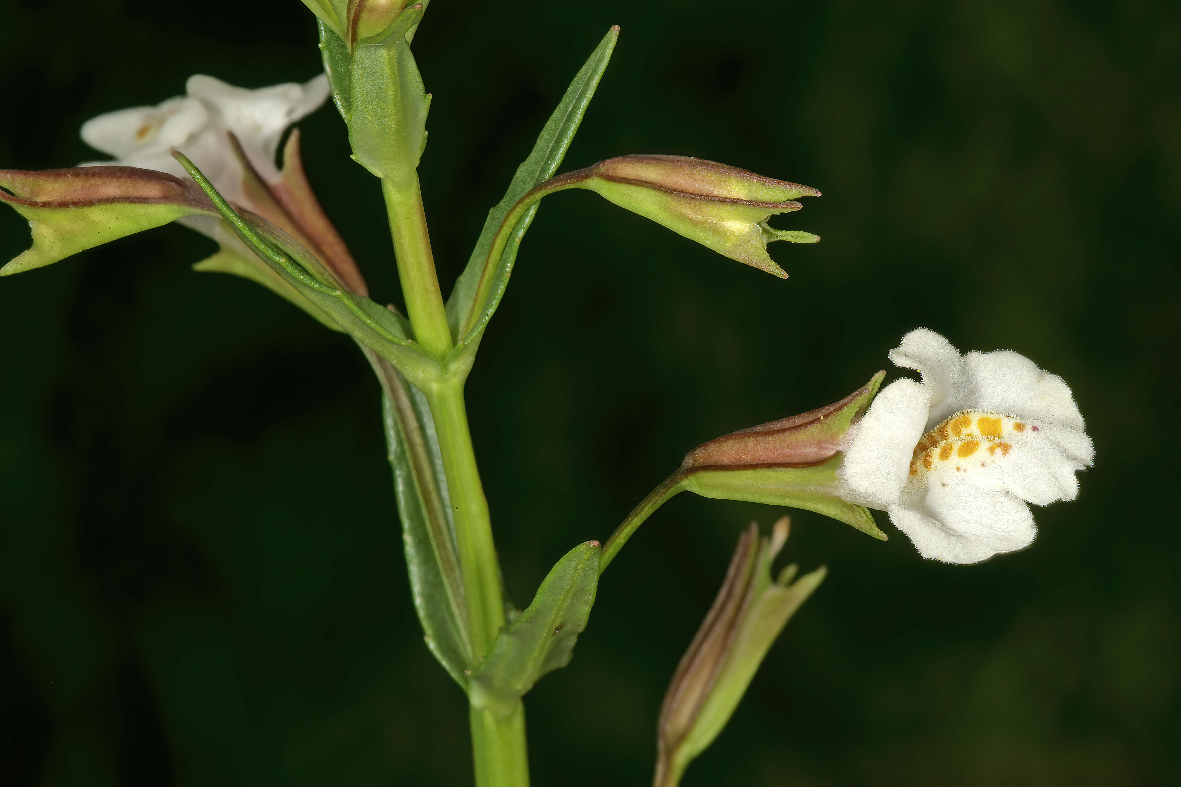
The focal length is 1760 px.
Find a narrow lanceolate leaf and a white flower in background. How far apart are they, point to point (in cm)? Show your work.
Narrow lanceolate leaf: pixel (426, 520), depth ≈ 5.8 cm
White flower in background: pixel (228, 171), depth ≈ 6.2 cm
Offset across the image ≈ 1.4 cm
Depth offset = 6.2 - 5.8 = 0.4 cm
Straight-line distance = √(offset across the image² + depth offset²) = √(1.4² + 0.4²) = 1.5 cm
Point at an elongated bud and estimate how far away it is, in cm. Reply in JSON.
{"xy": [703, 202], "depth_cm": 5.3}
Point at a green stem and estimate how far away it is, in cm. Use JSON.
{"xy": [469, 514], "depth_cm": 5.5}
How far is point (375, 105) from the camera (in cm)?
5.1
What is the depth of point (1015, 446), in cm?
5.6
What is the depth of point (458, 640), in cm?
5.7
